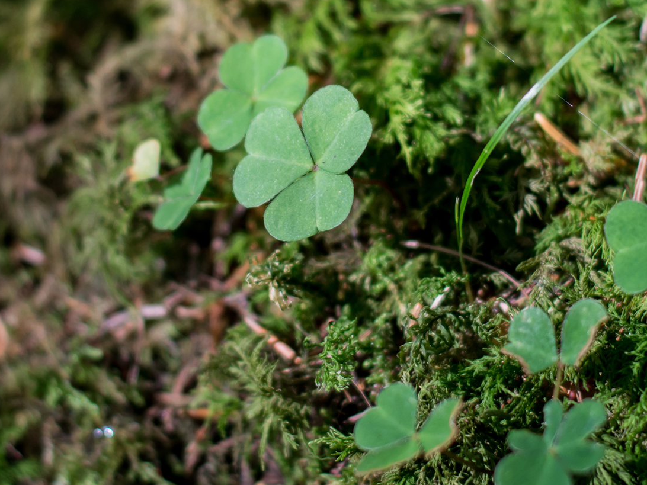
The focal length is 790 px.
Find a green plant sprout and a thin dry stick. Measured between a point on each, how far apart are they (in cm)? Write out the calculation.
Green plant sprout: at (508, 123), depth ≈ 16.2 cm
Thin dry stick: at (464, 257), depth ≈ 17.6 cm
Offset across the image ≈ 3.0 cm
Depth offset = 17.6 - 16.2 = 1.4 cm
Total distance = sqrt(offset across the image^2 + depth offset^2) = sqrt(3.0^2 + 1.4^2) = 3.3 cm
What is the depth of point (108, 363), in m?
0.210
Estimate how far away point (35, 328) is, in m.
0.222
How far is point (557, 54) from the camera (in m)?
0.191
